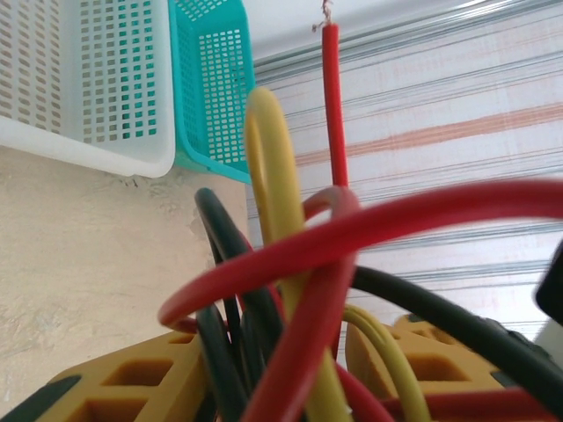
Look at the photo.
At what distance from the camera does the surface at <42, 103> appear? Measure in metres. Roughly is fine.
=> 0.32 m, roughly.
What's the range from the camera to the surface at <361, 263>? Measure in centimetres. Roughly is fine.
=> Roughly 77 cm.
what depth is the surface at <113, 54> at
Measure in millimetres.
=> I'd estimate 361 mm.
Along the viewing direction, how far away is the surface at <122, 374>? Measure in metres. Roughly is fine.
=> Around 0.07 m.
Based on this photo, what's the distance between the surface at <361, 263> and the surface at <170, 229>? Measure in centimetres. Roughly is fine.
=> It comes to 45 cm.
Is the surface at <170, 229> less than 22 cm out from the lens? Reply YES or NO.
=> NO
